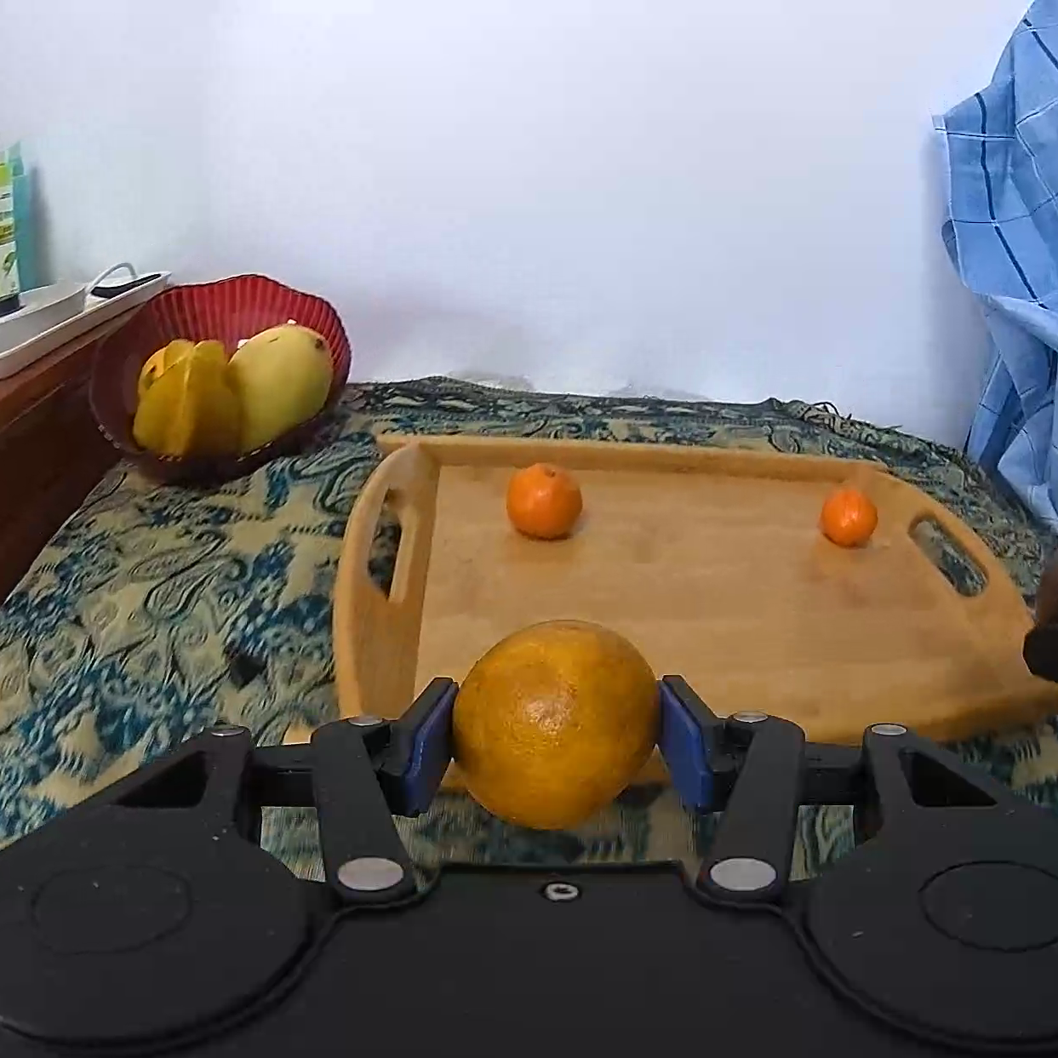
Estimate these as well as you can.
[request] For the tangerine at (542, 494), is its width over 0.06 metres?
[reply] No
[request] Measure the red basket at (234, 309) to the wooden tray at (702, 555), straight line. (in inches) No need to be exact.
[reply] Roughly 18 inches
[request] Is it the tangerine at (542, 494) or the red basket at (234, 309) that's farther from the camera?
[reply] The red basket
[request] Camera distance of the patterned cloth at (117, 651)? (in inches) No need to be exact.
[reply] Roughly 10 inches
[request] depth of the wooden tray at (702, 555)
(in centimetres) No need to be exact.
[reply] Roughly 35 centimetres
